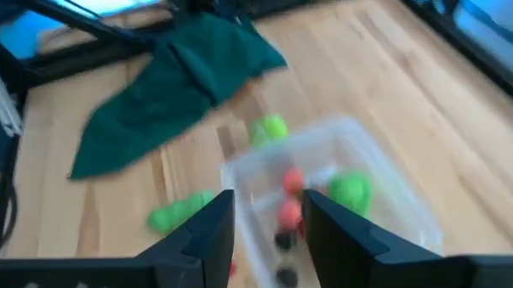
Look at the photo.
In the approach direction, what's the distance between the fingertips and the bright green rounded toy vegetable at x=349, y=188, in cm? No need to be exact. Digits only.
17
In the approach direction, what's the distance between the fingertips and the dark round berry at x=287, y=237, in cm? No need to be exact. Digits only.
16
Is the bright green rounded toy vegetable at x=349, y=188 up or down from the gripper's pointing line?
down
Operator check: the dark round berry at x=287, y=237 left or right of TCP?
right
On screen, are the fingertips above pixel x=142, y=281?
yes
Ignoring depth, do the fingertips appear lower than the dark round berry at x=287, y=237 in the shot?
no
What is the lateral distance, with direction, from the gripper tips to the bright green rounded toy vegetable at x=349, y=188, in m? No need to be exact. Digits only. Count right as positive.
0.10
